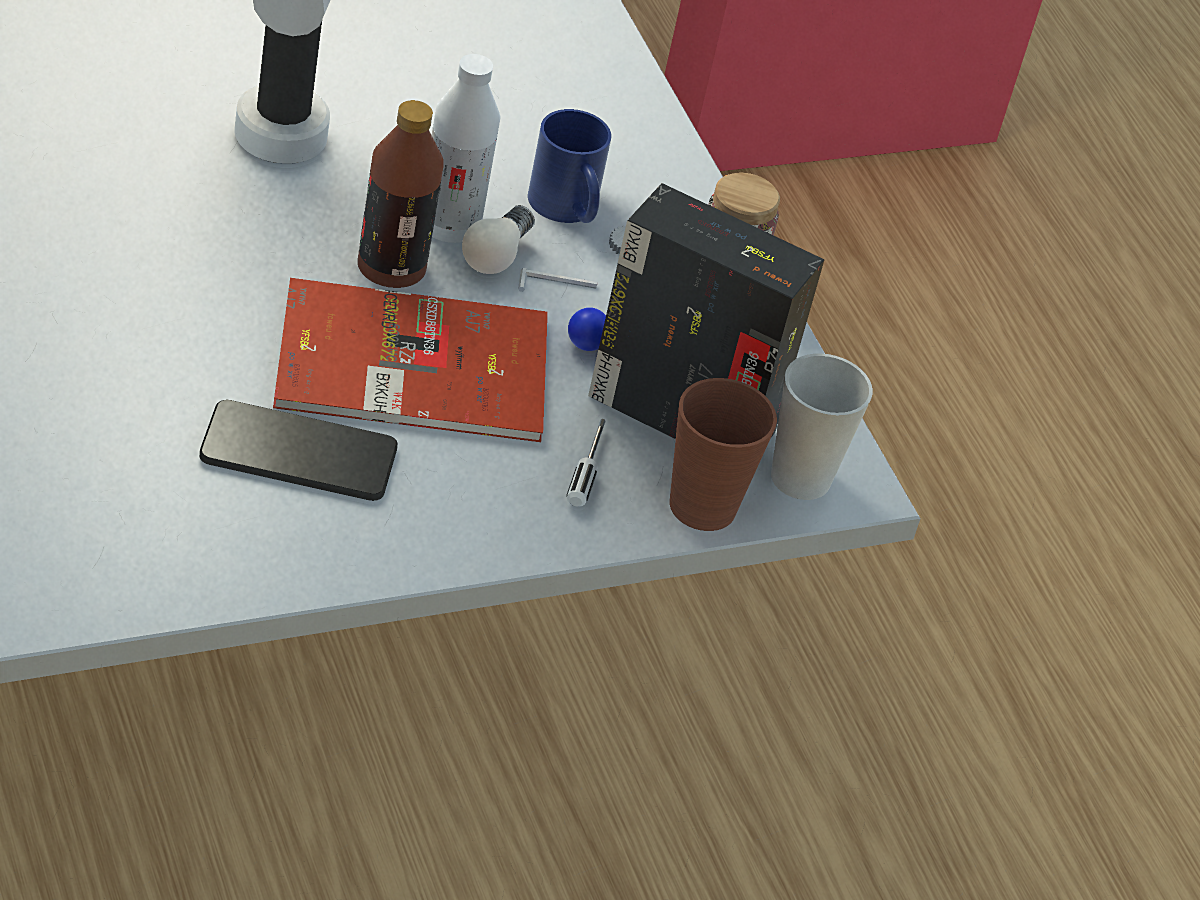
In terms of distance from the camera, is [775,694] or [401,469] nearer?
[401,469]

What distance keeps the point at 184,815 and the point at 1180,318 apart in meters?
1.600

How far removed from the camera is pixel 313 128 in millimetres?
2766

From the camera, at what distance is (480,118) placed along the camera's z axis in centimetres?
264.6

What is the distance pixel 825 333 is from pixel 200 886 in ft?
3.996

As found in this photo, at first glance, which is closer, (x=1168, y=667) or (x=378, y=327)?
(x=378, y=327)

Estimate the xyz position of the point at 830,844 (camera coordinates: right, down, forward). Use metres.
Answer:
(0.252, 0.431, 3.255)

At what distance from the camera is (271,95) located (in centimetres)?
274.3

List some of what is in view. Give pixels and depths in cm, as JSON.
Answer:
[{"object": "phone", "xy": [299, 450], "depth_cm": 249.9}, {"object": "hex key", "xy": [552, 278], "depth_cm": 271.7}]

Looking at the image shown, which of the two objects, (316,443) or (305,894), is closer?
(316,443)

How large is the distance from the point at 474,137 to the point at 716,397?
0.348 m

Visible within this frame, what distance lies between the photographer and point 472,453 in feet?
8.341

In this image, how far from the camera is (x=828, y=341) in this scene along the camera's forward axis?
12.651 feet

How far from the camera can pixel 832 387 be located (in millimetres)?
2553

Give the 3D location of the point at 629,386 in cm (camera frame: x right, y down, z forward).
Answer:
(2.6, -5.5, 258.6)

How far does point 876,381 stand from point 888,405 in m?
0.045

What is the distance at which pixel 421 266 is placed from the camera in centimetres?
267.7

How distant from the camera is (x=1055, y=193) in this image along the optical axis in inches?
163.88
